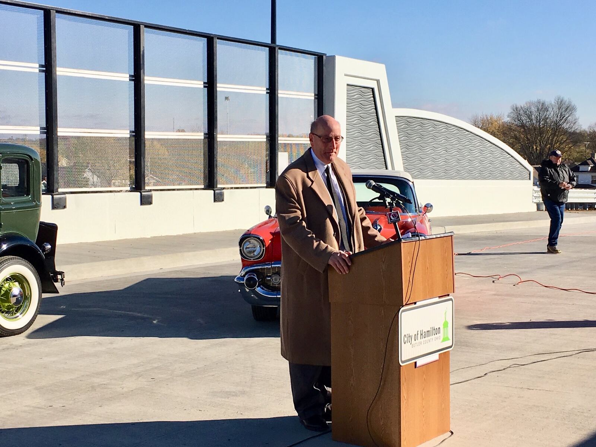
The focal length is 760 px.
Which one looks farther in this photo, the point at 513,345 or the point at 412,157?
the point at 412,157

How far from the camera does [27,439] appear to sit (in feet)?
15.1

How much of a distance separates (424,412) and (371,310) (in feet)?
2.17

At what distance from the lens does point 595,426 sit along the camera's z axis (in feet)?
15.6

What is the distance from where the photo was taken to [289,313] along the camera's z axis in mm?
4516

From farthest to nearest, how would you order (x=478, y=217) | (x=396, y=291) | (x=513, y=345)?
(x=478, y=217)
(x=513, y=345)
(x=396, y=291)

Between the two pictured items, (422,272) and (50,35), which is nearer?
(422,272)

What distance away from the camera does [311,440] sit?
14.8 feet

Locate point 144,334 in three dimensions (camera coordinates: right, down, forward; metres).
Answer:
(-1.58, 1.14, 7.75)

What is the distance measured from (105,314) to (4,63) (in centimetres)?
796

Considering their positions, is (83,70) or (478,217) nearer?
(83,70)

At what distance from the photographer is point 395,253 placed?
156 inches

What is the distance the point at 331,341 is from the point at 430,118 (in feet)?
82.0

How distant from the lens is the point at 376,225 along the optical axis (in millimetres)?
8195

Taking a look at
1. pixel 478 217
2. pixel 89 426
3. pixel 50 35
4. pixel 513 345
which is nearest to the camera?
pixel 89 426

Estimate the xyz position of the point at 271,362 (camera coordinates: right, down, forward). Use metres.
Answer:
(-0.23, 1.20, 6.51)

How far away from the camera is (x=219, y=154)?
63.0 feet

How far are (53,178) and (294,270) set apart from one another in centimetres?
1198

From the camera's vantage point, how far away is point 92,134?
53.2 feet

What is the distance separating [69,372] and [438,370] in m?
3.33

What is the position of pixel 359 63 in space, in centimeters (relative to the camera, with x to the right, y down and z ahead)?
(197, -512, 2427)

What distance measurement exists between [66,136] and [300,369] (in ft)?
41.0

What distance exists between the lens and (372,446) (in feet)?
13.8
